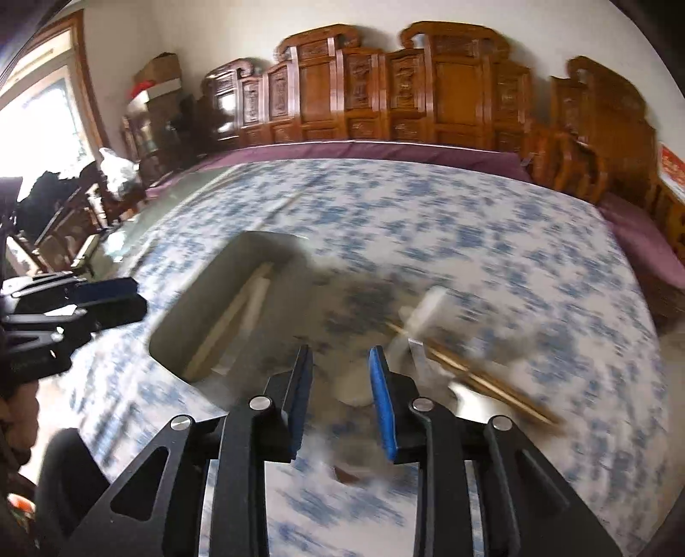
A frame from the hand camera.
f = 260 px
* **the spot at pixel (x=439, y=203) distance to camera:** 43.0 cm.
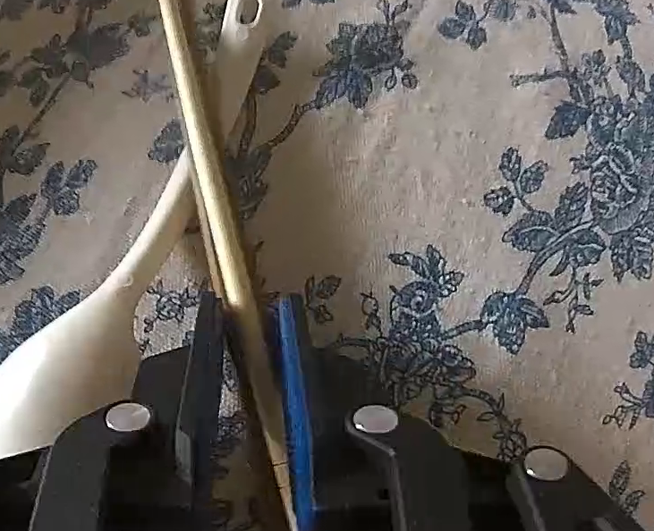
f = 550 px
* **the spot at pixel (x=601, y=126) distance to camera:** 15.4 cm.
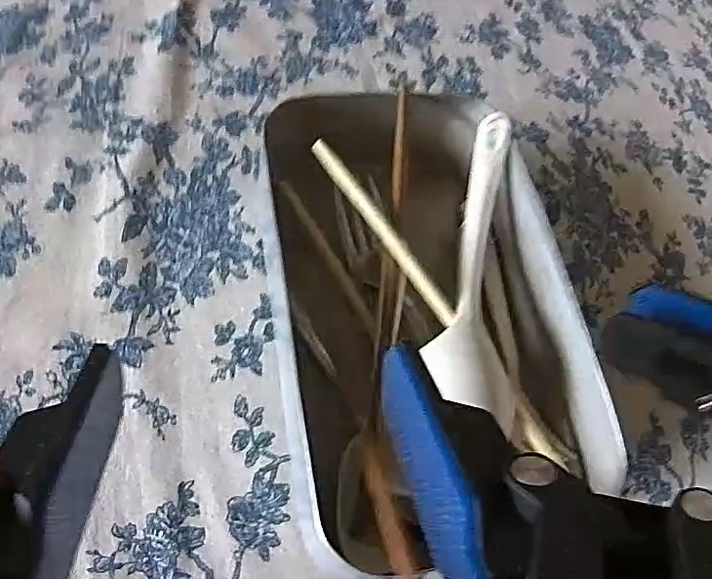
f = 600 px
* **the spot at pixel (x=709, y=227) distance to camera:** 36.0 cm.
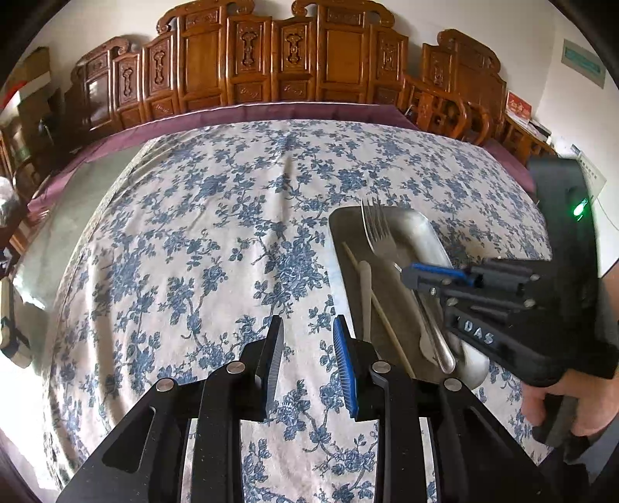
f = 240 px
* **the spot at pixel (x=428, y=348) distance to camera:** 21.4 cm.
